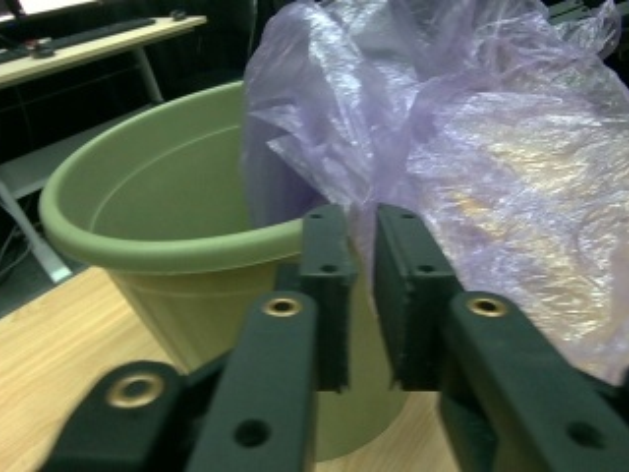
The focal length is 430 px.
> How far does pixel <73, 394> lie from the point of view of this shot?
14 inches.
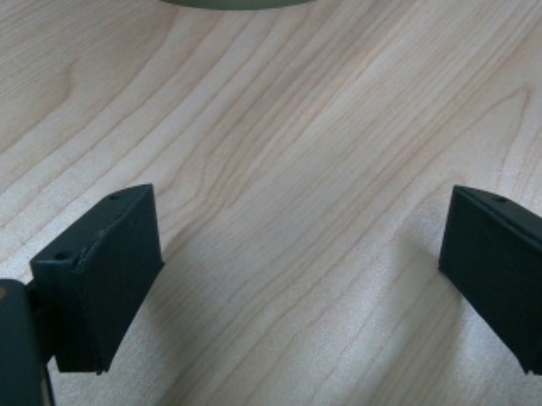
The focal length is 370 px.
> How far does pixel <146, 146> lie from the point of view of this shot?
5 inches.
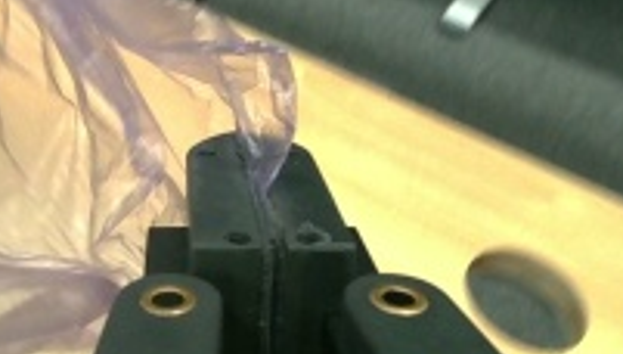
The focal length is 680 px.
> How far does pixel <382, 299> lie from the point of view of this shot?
3 inches.
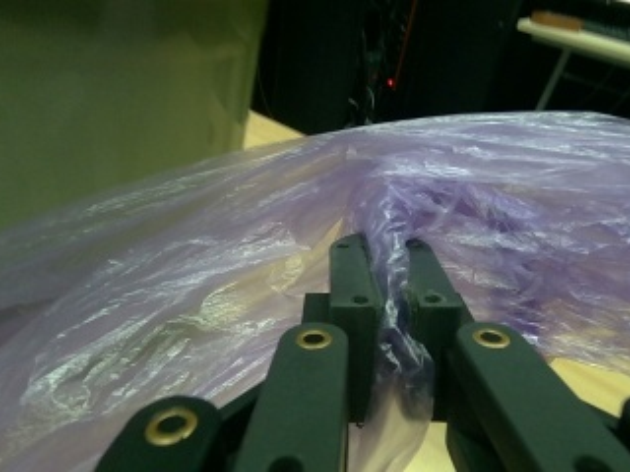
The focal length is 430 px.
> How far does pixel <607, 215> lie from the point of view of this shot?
5 inches.
